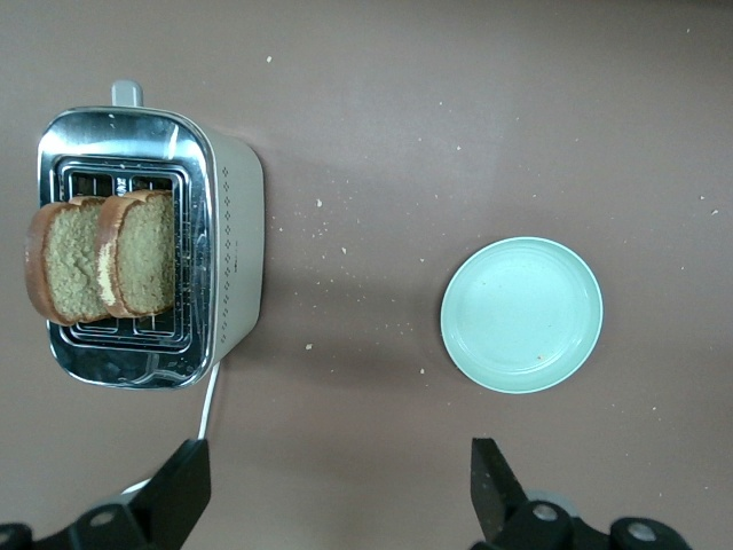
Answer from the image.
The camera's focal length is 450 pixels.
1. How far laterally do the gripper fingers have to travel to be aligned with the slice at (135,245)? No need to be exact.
Left by 179 mm.
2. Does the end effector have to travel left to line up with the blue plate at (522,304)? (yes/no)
No.
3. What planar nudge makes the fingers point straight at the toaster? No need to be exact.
Left by 212 mm and up by 150 mm.
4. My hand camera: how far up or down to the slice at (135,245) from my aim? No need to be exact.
Up by 73 mm.
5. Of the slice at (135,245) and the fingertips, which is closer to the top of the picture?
The slice at (135,245).
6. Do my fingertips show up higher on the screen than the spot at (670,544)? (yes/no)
Yes.
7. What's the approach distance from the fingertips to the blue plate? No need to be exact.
Approx. 399 mm.
